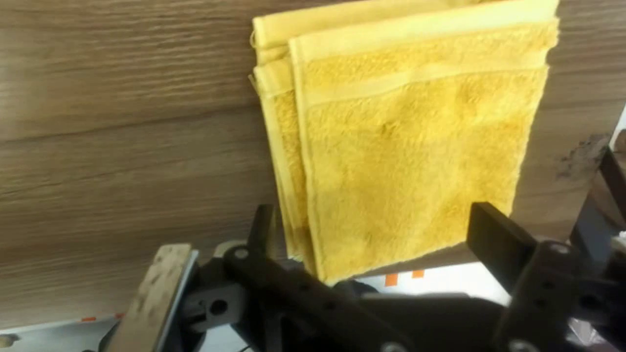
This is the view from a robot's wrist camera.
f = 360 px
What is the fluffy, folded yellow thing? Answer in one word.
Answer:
Towel
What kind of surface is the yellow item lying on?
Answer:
A brown wood-grain surface
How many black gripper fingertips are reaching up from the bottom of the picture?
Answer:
There are two black gripper fingertips.
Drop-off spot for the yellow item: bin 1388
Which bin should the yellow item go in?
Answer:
Bin 1388
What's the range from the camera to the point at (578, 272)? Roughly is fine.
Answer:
0.11 m
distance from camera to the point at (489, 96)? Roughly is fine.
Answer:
0.22 m
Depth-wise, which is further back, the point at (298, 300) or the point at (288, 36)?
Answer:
the point at (288, 36)
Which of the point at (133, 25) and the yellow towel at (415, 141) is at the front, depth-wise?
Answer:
the point at (133, 25)
